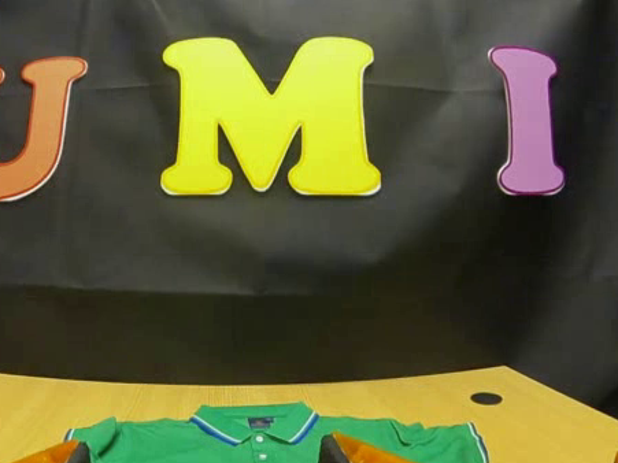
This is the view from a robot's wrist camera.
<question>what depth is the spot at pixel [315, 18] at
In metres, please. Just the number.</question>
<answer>0.657</answer>
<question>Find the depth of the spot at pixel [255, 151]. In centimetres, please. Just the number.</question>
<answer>63.8</answer>
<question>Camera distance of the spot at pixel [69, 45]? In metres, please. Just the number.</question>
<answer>0.575</answer>
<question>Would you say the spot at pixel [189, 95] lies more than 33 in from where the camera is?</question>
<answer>no</answer>
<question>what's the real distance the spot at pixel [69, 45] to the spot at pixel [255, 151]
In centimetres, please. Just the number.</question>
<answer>36.9</answer>
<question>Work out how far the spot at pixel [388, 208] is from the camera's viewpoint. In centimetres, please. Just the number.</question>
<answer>68.3</answer>
